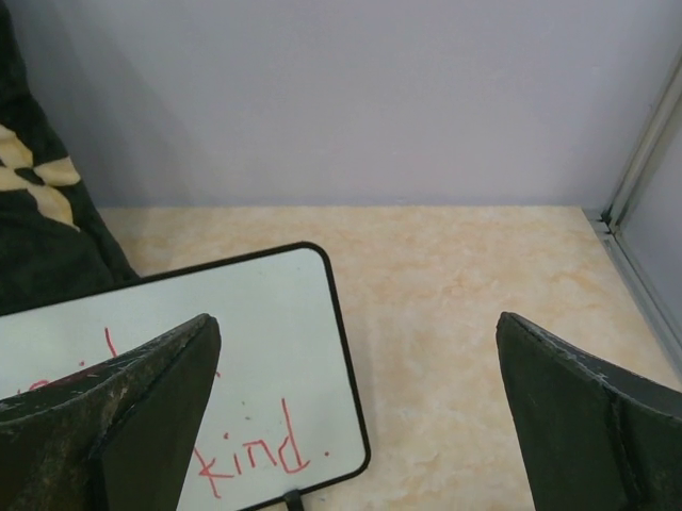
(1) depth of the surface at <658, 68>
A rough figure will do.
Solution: ~0.57 meters
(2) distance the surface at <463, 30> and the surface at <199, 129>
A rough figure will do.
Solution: ~0.38 meters
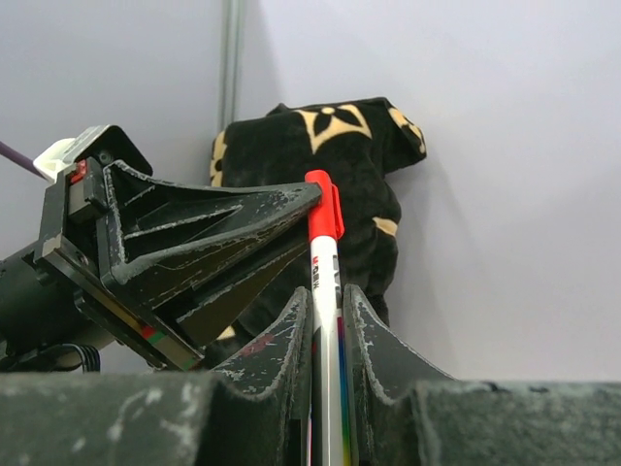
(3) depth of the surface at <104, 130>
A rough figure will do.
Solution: ~0.26 meters
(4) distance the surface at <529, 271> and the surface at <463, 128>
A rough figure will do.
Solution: ~0.27 meters
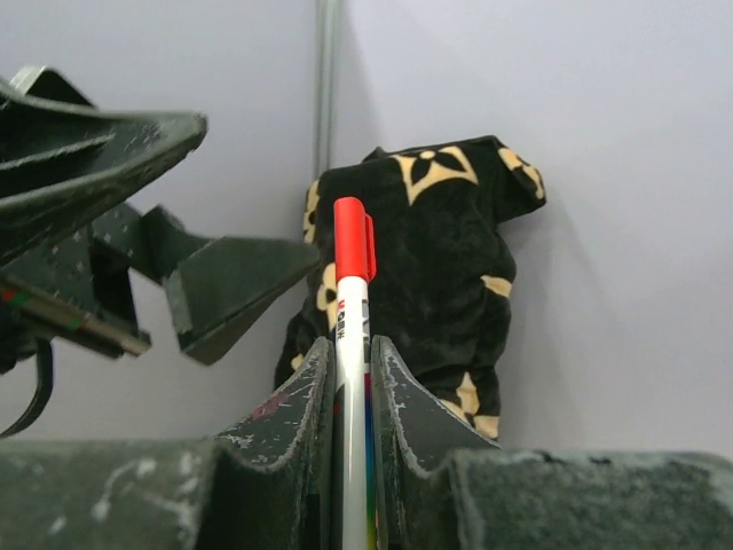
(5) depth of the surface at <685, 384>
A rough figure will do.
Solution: ~0.66 meters
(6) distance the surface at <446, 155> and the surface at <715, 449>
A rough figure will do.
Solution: ~0.54 meters
